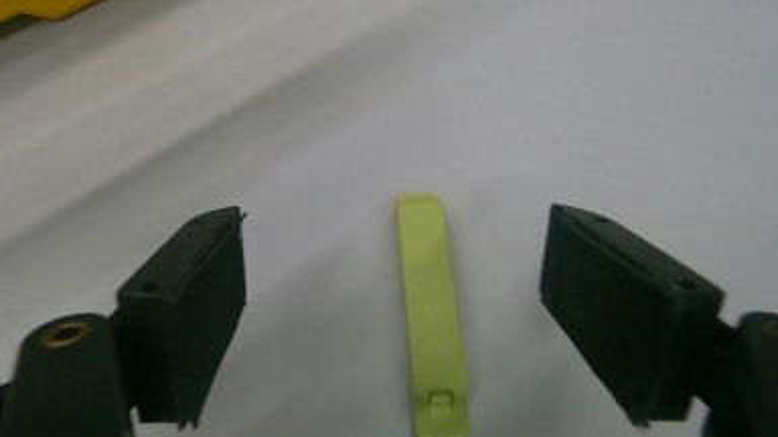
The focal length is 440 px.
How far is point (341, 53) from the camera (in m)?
0.161
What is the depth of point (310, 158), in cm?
14.4
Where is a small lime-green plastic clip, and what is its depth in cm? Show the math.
Position in the image: (438, 369)
Edge pixels: (408, 323), (458, 319)
Apparent size = sqrt((458 - 408)^2 + (323 - 319)^2) = 50 px
Actual size: about 1.3 cm
Depth = focal length * actual size / apparent size = 440 * 1.3 / 50 = 11.4 cm
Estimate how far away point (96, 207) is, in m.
0.142
